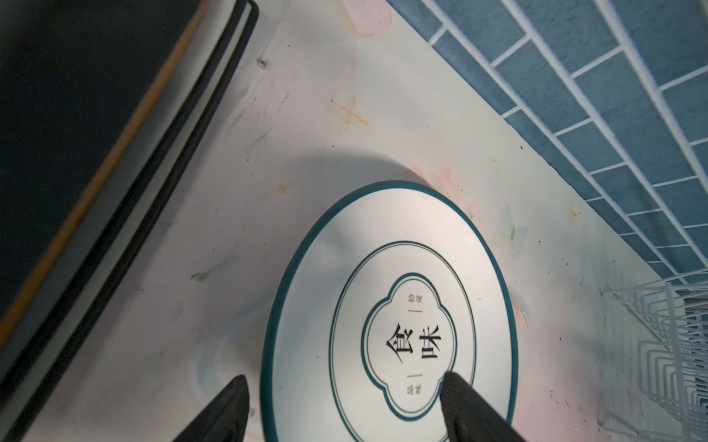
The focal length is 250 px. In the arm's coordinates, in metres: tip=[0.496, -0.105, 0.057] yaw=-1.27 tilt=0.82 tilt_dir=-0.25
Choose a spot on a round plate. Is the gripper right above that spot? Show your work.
Round plate: pixel (392, 310)
Spot straight below the gripper: (308, 364)
Offset right in the image ≈ 0.056 m
Offset up in the image ≈ 0.022 m
Image right, in the arm's axes = (cos(yaw), sin(yaw)) = (cos(-1.27), sin(-1.27)) = (0.296, -0.955)
Image up, in the arm's axes = (-sin(yaw), cos(yaw)) = (0.955, 0.296)
Move = offset right × image right + offset up × image up = 0.056 × (0.296, -0.955) + 0.022 × (0.955, 0.296) = (0.038, -0.047) m
New position = tip + move = (0.496, -0.105) + (0.038, -0.047) = (0.534, -0.152) m
Length of the move = √(0.038² + (-0.047)²) = 0.060 m
Lined up (within 0.02 m)? 0.060 ≥ 0.02, so no
